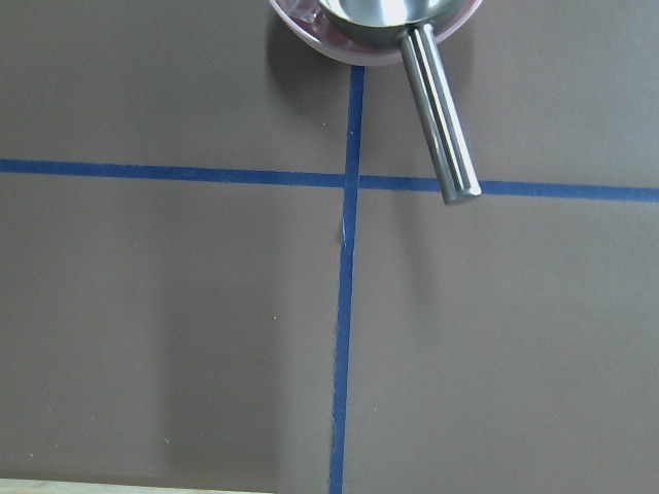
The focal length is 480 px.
[request] The surface at (459, 286) — depth? Roughly is fine. Reply in plain English.
[reply] That's 0.35 m.
[request] What distance separates the surface at (459, 286) from the surface at (63, 385)? Roughly is fine. Reply in plain English.
[reply] That's roughly 0.31 m.
[request] Work out how far the surface at (159, 238) is from the camera's viewpoint. Roughly is fine. Reply in plain English.
[reply] The depth is 0.36 m.
[request] Along the viewing direction, how far away is the surface at (63, 385)? Roughly is fine. Reply in plain English.
[reply] Somewhere near 0.36 m.
[request] Camera distance of the surface at (396, 456)? Roughly is fine. Reply in plain English.
[reply] Around 0.36 m.
[request] Depth to the surface at (289, 240), please. Roughly is fine. Reply in plain English.
[reply] Depth: 0.36 m.
[request] Estimate the distance from the camera to the surface at (149, 402). Roughly is fine. Reply in plain English.
[reply] Approximately 0.36 m.
[request] Can you tell how far the surface at (538, 252) is from the camera? Roughly is fine. Reply in plain English.
[reply] Close to 0.35 m.
